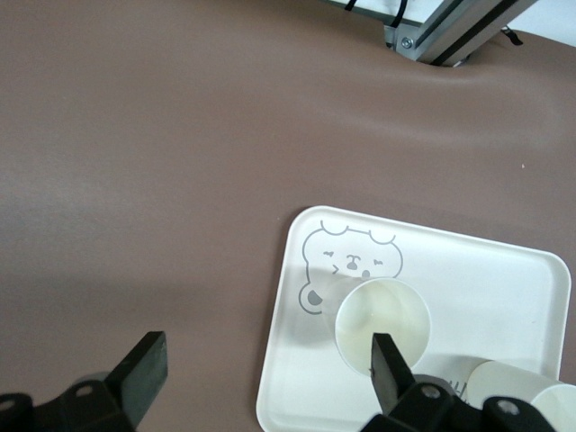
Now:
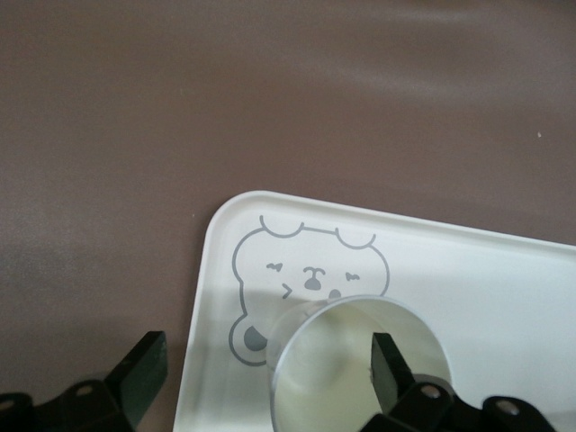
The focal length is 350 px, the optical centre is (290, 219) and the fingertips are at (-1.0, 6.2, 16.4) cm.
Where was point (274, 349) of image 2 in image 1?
[326, 305]
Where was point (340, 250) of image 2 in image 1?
[371, 245]
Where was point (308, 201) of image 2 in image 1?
[353, 213]
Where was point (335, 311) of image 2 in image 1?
[365, 286]
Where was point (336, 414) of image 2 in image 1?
[362, 345]
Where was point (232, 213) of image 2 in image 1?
[304, 219]
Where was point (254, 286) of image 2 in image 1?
[315, 265]
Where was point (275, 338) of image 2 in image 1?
[327, 298]
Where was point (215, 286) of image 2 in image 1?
[292, 264]
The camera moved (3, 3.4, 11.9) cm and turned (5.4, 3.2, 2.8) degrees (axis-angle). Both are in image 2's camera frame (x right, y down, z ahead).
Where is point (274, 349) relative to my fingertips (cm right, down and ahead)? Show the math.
Same point in image 1: (326, 305)
Lens distortion: small
With the camera's turn undone = (326, 305) rotated by (-5.4, -3.2, -2.8) degrees = (312, 339)
Parallax in x = 312 - 274 = 38 px
Pixels from centre = 312 - 290 = 22 px
Depth = (focal length * move right - pixels from centre * move ahead) / parallax = (350 * 3 - 22 * 11.9) / 38 = (1050 - 261.8) / 38 = 788.2 / 38 = 20.7 cm
Right of the camera = (x - centre x) * depth / focal length = (274 - 290) * 20.7 / 350 = -0.9 cm
Down from the camera = (y - centre y) * depth / focal length = (349 - 219) * 20.7 / 350 = 7.7 cm
From the fingertips = (right, down, depth) - fingertips = (-0.9, 7.7, 20.7) - (-1.0, 6.2, 16.4) = (0.1, 1.5, 4.3) cm
Between the fingers? no
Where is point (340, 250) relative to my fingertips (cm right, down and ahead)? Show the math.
Same point in image 1: (371, 245)
Lens distortion: small
With the camera's turn undone = (371, 245) rotated by (-5.4, -3.2, -2.8) degrees = (353, 274)
Parallax in y = 274 - 250 = 24 px
Pixels from centre = 274 - 219 = 55 px
Depth = (focal length * move down - pixels from centre * move ahead) / parallax = (350 * 3.4 - 55 * 11.9) / 24 = (1190 - 654.5) / 24 = 535.5 / 24 = 22.3 cm
Right of the camera = (x - centre x) * depth / focal length = (340 - 290) * 22.3 / 350 = 3.2 cm
Down from the camera = (y - centre y) * depth / focal length = (250 - 219) * 22.3 / 350 = 2.0 cm
From the fingertips = (right, down, depth) - fingertips = (3.2, 2.0, 22.3) - (-1.0, 6.2, 16.4) = (4.2, -4.2, 5.9) cm
Between the fingers? no
